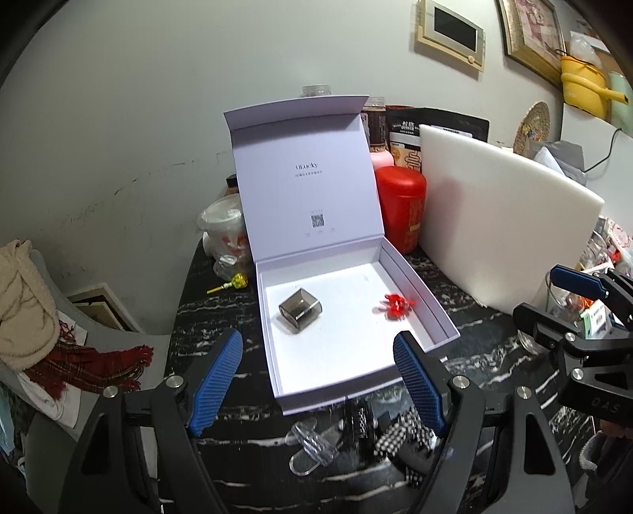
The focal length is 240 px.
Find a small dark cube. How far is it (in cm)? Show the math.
Location: (300, 310)
Opposite edges: (287, 321), (314, 297)
Size in the image = √((314 − 287)² + (321 − 297)²) = 36 px
True size ≈ 5.0 cm
Distance = focal length × true size ÷ size in the image = 240 × 5.0 ÷ 36 = 33.3 cm
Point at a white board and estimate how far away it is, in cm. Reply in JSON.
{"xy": [494, 221], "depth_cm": 27.7}
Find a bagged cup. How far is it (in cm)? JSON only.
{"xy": [223, 229], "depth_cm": 36.6}
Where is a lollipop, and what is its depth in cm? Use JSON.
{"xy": [237, 282], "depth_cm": 40.6}
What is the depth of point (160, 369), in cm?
58.1
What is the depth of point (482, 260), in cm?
31.9
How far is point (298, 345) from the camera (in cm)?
32.2
